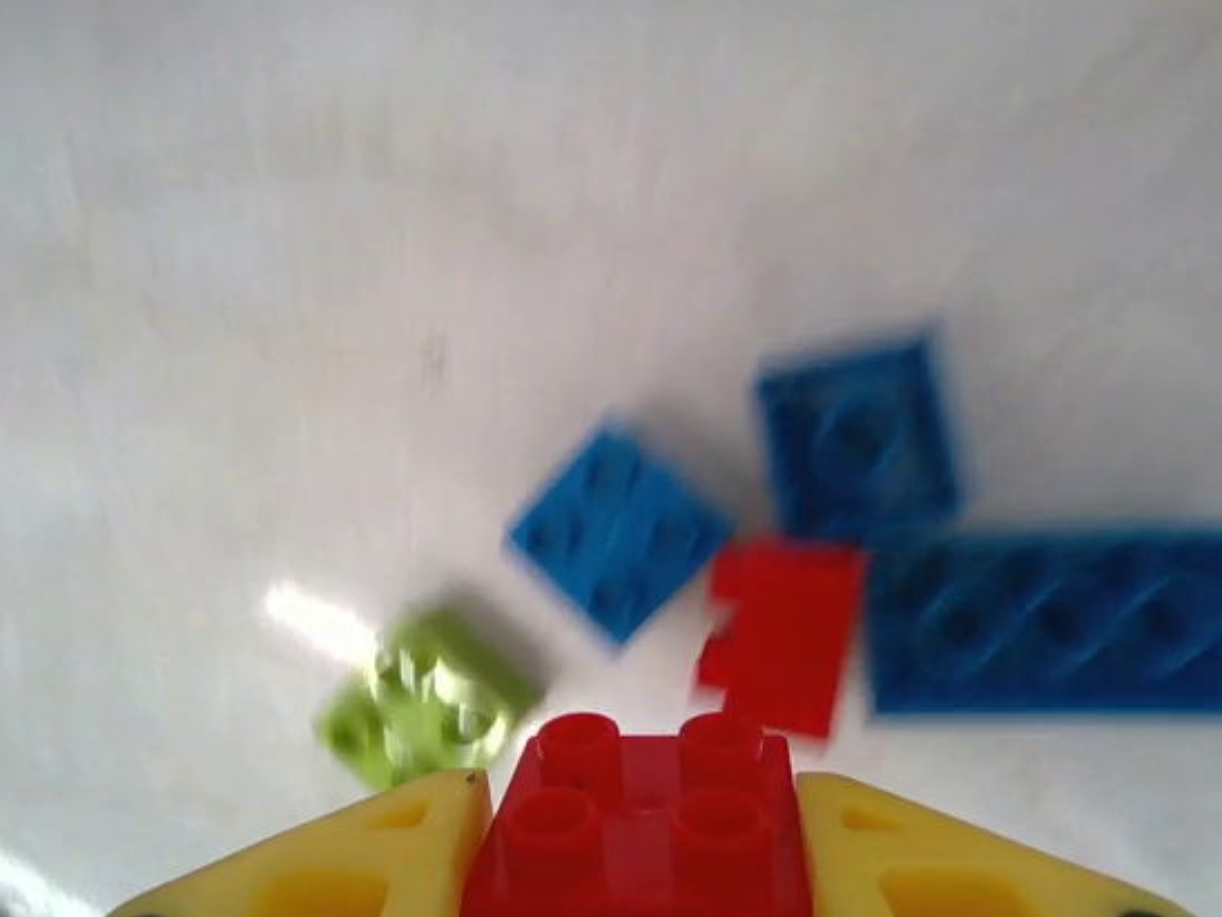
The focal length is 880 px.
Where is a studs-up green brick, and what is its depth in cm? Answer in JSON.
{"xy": [442, 701], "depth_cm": 17.4}
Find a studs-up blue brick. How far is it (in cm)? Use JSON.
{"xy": [616, 532], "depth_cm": 16.3}
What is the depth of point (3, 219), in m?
0.206
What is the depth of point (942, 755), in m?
0.171
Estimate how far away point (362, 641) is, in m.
0.193
